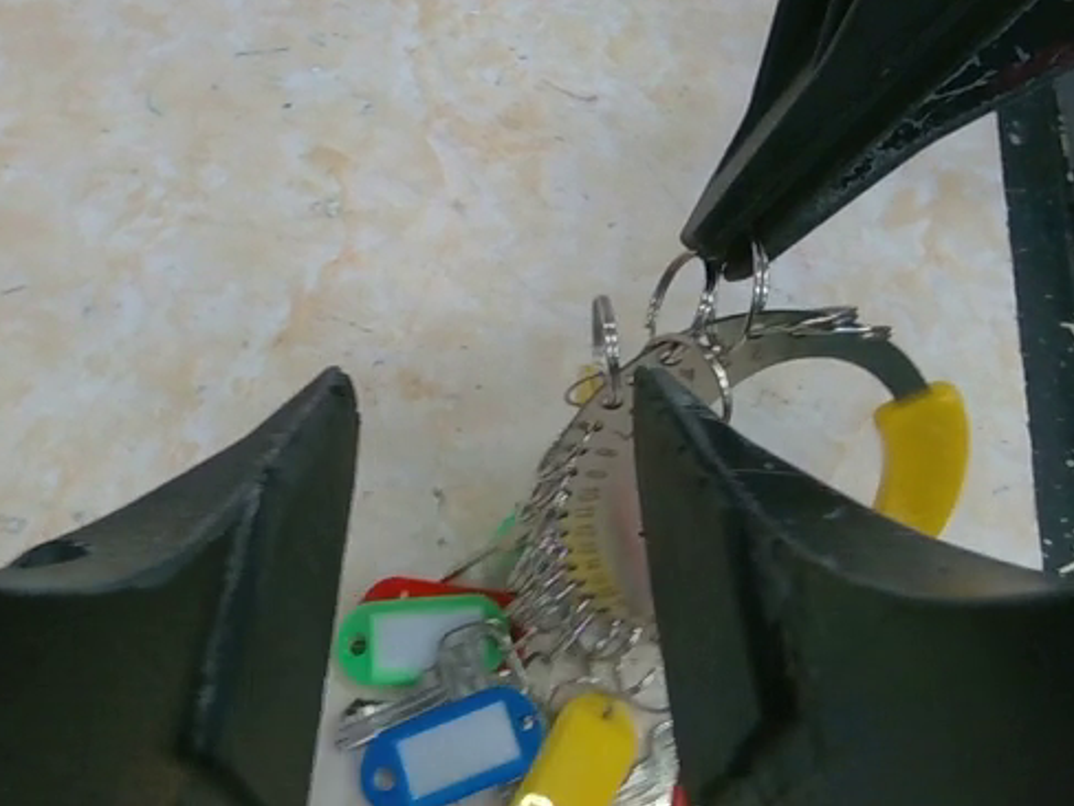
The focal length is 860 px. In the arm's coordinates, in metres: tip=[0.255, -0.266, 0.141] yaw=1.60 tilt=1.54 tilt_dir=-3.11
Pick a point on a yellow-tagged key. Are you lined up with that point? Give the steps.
Yellow-tagged key: at (584, 758)
Spot straight below the gripper: (508, 604)
Offset right in the image: about 0.020 m
Offset up in the image: about -0.039 m
Image right, in the arm's axes = (cos(yaw), sin(yaw)) = (cos(1.60), sin(1.60)) = (-0.029, 1.000)
Image up, in the arm's axes = (-sin(yaw), cos(yaw)) = (-1.000, -0.029)
Move = offset right * image right + offset up * image up = 0.020 * (-0.029, 1.000) + (-0.039) * (-1.000, -0.029) = (0.038, 0.021) m
Goal = tip + move = (0.255, -0.266) + (0.038, 0.021) = (0.293, -0.245) m
Length of the move = sqrt(0.038^2 + 0.021^2) = 0.043 m
Lined up (within 0.02 m)? 0.043 >= 0.02, so no
